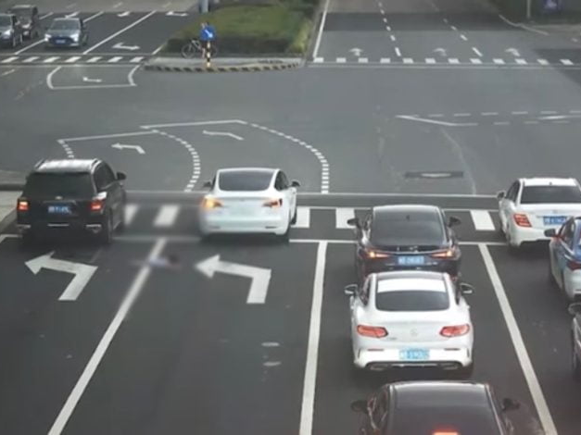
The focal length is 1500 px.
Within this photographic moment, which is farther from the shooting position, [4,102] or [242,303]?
[4,102]

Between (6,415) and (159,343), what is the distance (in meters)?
3.42

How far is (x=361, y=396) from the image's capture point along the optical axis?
17813 millimetres

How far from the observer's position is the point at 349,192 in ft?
107

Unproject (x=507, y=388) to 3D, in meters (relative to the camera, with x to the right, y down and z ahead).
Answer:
(2.62, 2.06, 18.10)

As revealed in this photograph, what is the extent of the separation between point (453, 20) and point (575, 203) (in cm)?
5322

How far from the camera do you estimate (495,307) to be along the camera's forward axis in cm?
2241

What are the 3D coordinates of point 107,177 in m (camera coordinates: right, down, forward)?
(-3.41, -0.75, 28.01)

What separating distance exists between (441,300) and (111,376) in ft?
13.9

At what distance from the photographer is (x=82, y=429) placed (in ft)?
54.7

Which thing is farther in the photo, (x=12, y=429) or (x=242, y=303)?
(x=242, y=303)

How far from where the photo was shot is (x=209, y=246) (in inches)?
1056

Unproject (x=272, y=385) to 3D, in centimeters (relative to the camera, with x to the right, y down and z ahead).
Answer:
(-21, 205, 1831)

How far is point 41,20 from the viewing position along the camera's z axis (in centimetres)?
7980

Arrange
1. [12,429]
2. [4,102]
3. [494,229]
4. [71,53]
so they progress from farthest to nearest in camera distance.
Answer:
1. [71,53]
2. [4,102]
3. [494,229]
4. [12,429]

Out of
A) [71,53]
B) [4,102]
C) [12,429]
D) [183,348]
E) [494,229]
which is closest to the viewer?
[12,429]

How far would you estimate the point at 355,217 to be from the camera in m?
27.0

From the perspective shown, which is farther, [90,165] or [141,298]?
[90,165]

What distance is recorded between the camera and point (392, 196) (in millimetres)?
31861

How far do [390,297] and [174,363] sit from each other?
120 inches

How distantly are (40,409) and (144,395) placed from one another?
4.11ft

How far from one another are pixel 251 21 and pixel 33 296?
44509mm

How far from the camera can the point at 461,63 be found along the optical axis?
190ft
